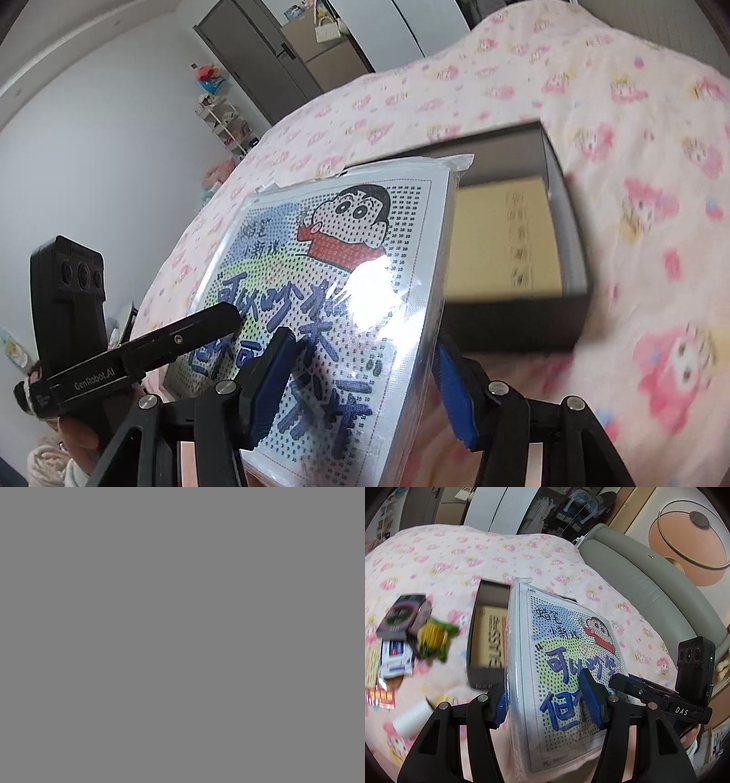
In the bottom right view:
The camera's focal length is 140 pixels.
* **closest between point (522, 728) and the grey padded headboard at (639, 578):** point (522, 728)
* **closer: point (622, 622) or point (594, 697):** point (594, 697)
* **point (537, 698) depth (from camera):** 9 centimetres
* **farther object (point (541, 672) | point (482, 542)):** point (482, 542)
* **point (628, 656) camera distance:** 44 centimetres
